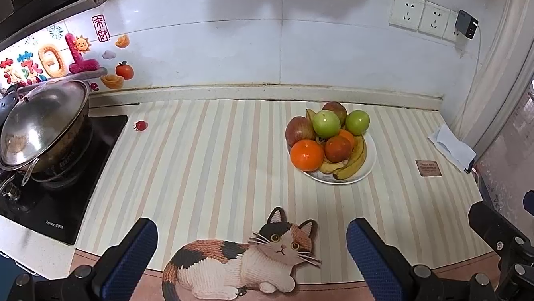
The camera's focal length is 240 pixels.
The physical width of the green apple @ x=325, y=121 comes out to 2.2 inches.
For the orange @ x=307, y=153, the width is 2.6 inches.
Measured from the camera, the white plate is 19.6 inches away.
